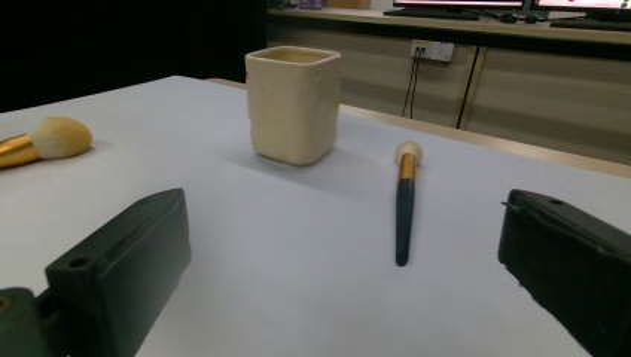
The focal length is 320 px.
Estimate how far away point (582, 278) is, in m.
0.064
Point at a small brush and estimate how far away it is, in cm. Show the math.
Position in the image: (58, 139)
Edge pixels: (41, 122), (47, 157)
Apparent size = √((47 − 41)² + (157 − 122)²) = 36 px
Real size ≈ 3.7 cm
Distance from the camera = focal length × real size ÷ apparent size = 320 × 3.7 ÷ 36 = 32.9 cm
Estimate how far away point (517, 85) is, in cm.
129.6
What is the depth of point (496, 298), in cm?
20.5
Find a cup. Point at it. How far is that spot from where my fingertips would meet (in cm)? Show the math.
Where the fingertips would meet: pixel (340, 196), depth ≈ 11.2 cm
Cup: pixel (292, 82), depth ≈ 29.7 cm
Forward = object depth − fingertip depth = 29.7 − 11.2 = 18.5 cm
Right of the fingertips ≈ -2.9 cm
Down from the fingertips ≈ -9.4 cm
Distance = √(forward² + right² + down²) = √(18.5² + (-2.9)² + (-9.4)²) = 21.0 cm
